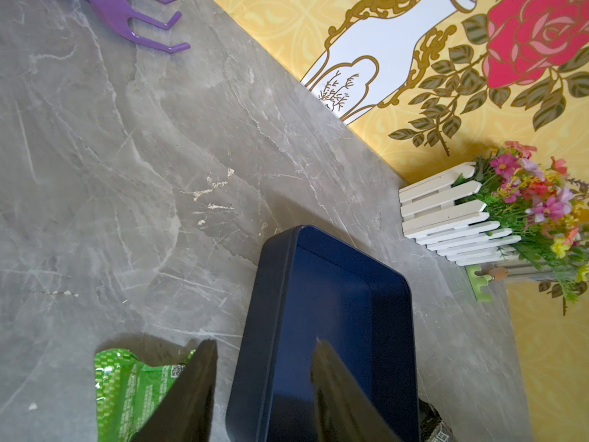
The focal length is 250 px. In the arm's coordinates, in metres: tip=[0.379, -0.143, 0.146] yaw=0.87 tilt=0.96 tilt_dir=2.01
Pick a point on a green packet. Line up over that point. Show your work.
Green packet: pixel (132, 385)
Going straight down, the gripper lands at: (174, 333)
Gap right in the picture ≈ -0.029 m
Gap up in the picture ≈ -0.029 m
Picture right, in the arm's axes = (cos(yaw), sin(yaw)) = (cos(0.87), sin(0.87)) = (0.645, 0.764)
Picture up, in the arm's axes = (-sin(yaw), cos(yaw)) = (-0.764, 0.645)
Move = gap right × picture right + gap up × picture up = -0.029 × (0.645, 0.764) + (-0.029) × (-0.764, 0.645) = (0.003, -0.041) m
New position = tip + move = (0.379, -0.143) + (0.003, -0.041) = (0.382, -0.184) m
Length of the move = √(0.003² + (-0.041)²) = 0.041 m
Already lined up (within 0.02 m)? 0.041 ≥ 0.02, so no
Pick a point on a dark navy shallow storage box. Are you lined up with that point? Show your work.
Dark navy shallow storage box: pixel (328, 293)
Going straight down, the gripper lands at: (174, 333)
Gap right in the picture ≈ 0.183 m
Gap up in the picture ≈ 0.036 m
Picture right, in the arm's axes = (cos(yaw), sin(yaw)) = (cos(0.87), sin(0.87)) = (0.645, 0.764)
Picture up, in the arm's axes = (-sin(yaw), cos(yaw)) = (-0.764, 0.645)
Move = gap right × picture right + gap up × picture up = 0.183 × (0.645, 0.764) + 0.036 × (-0.764, 0.645) = (0.091, 0.163) m
New position = tip + move = (0.379, -0.143) + (0.091, 0.163) = (0.470, 0.020) m
Length of the move = √(0.091² + 0.163²) = 0.187 m
Lined up (within 0.02 m)? 0.187 ≥ 0.02, so no
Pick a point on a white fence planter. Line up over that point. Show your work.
White fence planter: pixel (451, 227)
Going straight down, the gripper lands at: (174, 333)
Gap right in the picture ≈ 0.404 m
Gap up in the picture ≈ 0.135 m
Picture right, in the arm's axes = (cos(yaw), sin(yaw)) = (cos(0.87), sin(0.87)) = (0.645, 0.764)
Picture up, in the arm's axes = (-sin(yaw), cos(yaw)) = (-0.764, 0.645)
Move = gap right × picture right + gap up × picture up = 0.404 × (0.645, 0.764) + 0.135 × (-0.764, 0.645) = (0.157, 0.396) m
New position = tip + move = (0.379, -0.143) + (0.157, 0.396) = (0.536, 0.253) m
Length of the move = √(0.157² + 0.396²) = 0.426 m
Already lined up (within 0.02 m)? 0.426 ≥ 0.02, so no
